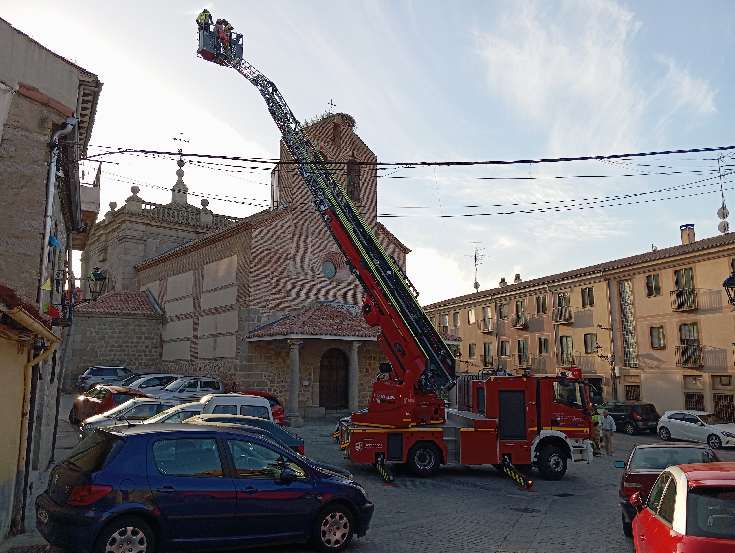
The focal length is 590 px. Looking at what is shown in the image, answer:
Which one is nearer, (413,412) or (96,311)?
(413,412)

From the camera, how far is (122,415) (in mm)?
14485

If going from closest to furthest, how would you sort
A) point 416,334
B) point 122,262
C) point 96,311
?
point 416,334, point 96,311, point 122,262

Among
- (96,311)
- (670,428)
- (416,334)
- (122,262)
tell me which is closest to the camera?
(416,334)

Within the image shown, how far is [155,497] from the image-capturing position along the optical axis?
6.11 meters

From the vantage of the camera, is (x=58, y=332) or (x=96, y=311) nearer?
(x=58, y=332)

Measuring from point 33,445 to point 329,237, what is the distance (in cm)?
1819

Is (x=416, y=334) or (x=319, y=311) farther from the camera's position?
(x=319, y=311)

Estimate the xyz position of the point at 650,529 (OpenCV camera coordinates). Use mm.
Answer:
(2419, 2167, 4998)

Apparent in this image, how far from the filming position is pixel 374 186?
29.6 meters

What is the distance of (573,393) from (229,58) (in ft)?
48.1

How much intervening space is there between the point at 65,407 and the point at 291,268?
438 inches

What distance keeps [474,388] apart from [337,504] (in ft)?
25.1

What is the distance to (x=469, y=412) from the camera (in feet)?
47.9

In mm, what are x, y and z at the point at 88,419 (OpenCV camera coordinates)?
(-7363, 3780, 15482)

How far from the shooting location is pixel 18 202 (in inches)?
351

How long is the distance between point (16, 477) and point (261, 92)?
47.6 feet

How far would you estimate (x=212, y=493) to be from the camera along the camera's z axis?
6.41 metres

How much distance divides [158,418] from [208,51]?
12.0m

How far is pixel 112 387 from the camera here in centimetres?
1935

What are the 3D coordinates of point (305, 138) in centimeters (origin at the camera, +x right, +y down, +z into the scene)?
(-198, -440, 1871)

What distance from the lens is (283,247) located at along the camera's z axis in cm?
2570

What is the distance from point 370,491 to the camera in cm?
1167
